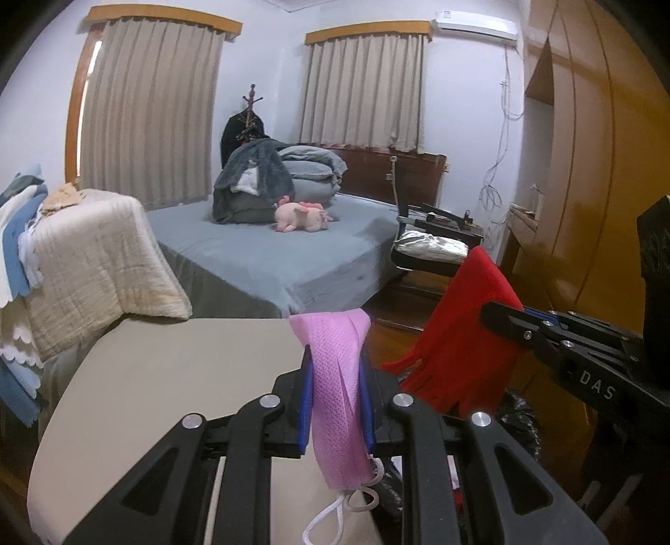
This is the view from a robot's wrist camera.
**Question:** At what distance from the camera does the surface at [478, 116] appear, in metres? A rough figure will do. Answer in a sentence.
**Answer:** The camera sees the surface at [478, 116] at a depth of 1.76 m.

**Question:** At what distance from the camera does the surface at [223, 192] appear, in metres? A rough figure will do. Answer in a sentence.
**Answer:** The camera sees the surface at [223, 192] at a depth of 1.38 m.

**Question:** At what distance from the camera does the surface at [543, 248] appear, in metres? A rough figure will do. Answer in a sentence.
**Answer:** The camera sees the surface at [543, 248] at a depth of 0.85 m.

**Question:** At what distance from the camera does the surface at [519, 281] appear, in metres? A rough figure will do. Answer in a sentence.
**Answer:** The camera sees the surface at [519, 281] at a depth of 1.15 m.

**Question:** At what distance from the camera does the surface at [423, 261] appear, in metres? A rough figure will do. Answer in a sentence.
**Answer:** The camera sees the surface at [423, 261] at a depth of 1.23 m.

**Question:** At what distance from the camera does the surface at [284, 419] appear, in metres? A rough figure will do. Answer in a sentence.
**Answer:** The camera sees the surface at [284, 419] at a depth of 0.07 m.

